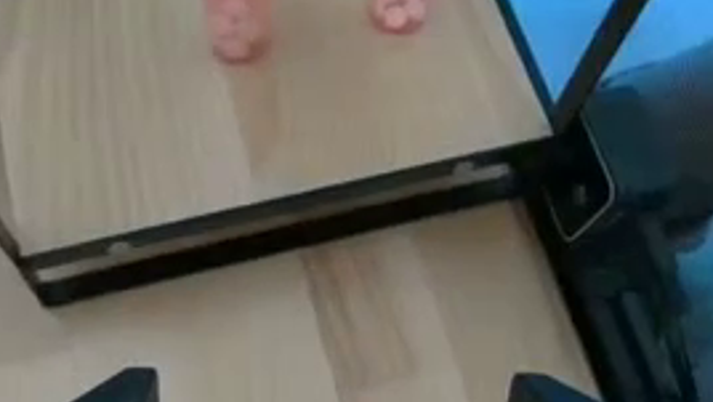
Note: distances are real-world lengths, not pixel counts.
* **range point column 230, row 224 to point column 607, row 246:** 5.5 inches.
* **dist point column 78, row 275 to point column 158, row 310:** 1.3 inches.
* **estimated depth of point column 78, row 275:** 12.8 inches.
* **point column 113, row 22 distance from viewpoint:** 13.1 inches.
